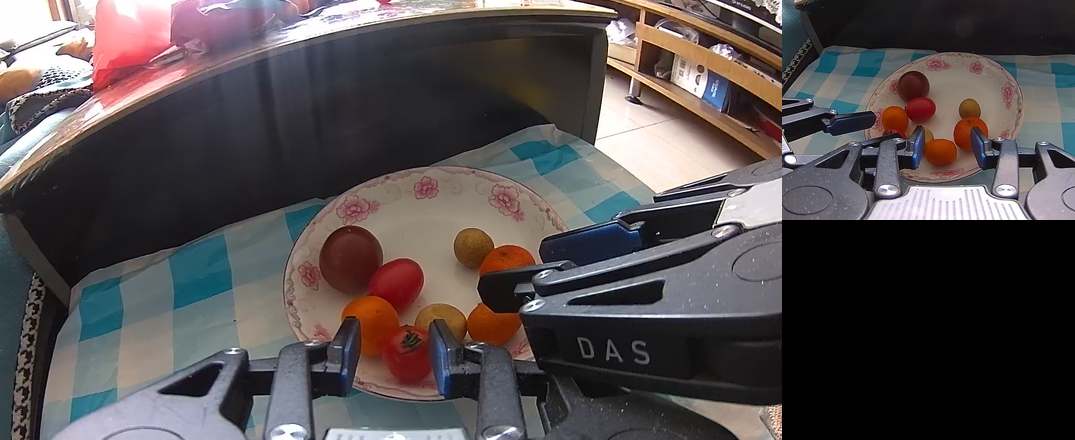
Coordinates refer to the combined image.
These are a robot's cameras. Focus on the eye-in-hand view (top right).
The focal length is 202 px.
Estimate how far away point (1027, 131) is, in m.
0.212
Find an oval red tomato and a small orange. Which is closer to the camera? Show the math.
Oval red tomato: pixel (921, 108), depth ~ 22.4 cm
Small orange: pixel (941, 151), depth ~ 17.9 cm
Depths: 17.9 < 22.4
Closer to the camera: small orange
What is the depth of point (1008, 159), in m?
0.077
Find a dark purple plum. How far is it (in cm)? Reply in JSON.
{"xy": [913, 86], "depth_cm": 24.1}
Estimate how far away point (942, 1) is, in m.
0.270
